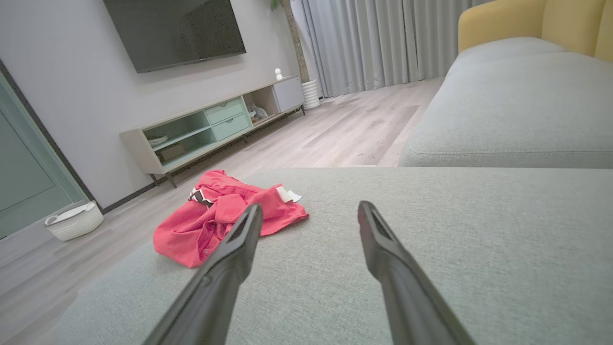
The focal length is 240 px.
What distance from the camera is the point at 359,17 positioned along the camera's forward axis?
3.13m

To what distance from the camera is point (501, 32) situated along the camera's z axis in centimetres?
190.4

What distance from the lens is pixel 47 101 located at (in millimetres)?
1485

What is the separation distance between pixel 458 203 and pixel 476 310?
0.439 ft

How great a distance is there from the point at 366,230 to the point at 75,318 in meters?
0.44

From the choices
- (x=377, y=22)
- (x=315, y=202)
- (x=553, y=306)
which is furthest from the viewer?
(x=377, y=22)

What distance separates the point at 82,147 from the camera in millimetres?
1657

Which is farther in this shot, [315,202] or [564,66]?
[564,66]

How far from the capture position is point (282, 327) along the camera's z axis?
20.0 cm

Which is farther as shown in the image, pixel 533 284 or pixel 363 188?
pixel 363 188

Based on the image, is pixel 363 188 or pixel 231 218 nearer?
pixel 231 218

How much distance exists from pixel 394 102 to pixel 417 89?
500 millimetres

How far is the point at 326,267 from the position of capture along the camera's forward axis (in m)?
0.24

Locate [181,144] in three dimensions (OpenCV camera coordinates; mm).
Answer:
(-1104, -413, 2074)

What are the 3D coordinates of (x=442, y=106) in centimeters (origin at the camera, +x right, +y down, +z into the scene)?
(40.3, -25.3, 69.4)

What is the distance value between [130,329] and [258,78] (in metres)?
3.07

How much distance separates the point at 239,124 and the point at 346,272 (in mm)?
2279

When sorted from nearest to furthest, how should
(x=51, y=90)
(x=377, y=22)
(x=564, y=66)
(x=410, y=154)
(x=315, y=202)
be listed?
(x=315, y=202)
(x=410, y=154)
(x=564, y=66)
(x=51, y=90)
(x=377, y=22)

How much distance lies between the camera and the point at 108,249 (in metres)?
1.26

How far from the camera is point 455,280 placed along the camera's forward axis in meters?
0.18

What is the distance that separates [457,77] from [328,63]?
3.05 meters

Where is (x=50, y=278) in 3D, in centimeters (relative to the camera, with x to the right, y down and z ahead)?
(-133.2, 44.9, 115.9)

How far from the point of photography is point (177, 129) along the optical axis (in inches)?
82.92
